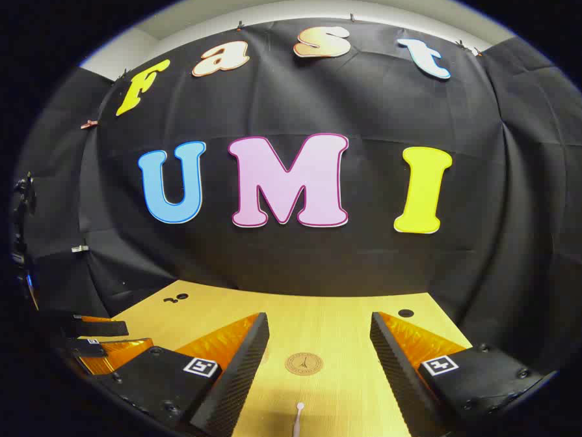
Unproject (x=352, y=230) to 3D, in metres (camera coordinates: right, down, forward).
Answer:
(0.185, 0.042, 0.615)

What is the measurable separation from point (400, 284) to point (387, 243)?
0.200 metres

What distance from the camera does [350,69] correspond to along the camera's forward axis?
0.481m

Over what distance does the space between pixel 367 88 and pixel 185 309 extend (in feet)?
3.367

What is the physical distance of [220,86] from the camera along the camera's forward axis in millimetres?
540

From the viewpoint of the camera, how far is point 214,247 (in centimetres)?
70.0

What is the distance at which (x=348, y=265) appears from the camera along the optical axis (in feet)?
2.134

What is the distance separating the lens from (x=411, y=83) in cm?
45.8

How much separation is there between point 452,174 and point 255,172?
622 mm

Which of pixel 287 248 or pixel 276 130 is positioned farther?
pixel 287 248

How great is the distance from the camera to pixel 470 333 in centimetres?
48.4

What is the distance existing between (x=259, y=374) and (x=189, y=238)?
0.561 m

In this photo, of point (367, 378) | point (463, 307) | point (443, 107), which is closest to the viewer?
point (367, 378)

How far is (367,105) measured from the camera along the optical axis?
1.668 feet

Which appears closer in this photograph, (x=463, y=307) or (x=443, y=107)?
(x=443, y=107)

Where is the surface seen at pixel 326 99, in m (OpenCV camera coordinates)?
(0.094, -0.403, 0.522)

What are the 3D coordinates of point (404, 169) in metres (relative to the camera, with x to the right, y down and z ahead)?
(0.334, -0.168, 0.540)

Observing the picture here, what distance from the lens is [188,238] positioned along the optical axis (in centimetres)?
70.6

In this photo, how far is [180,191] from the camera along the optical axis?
2.089 ft

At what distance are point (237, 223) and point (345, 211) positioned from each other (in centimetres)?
33.6

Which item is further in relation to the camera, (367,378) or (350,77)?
(350,77)

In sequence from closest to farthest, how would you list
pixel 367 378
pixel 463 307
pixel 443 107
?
pixel 367 378
pixel 443 107
pixel 463 307

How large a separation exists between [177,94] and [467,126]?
0.990 m
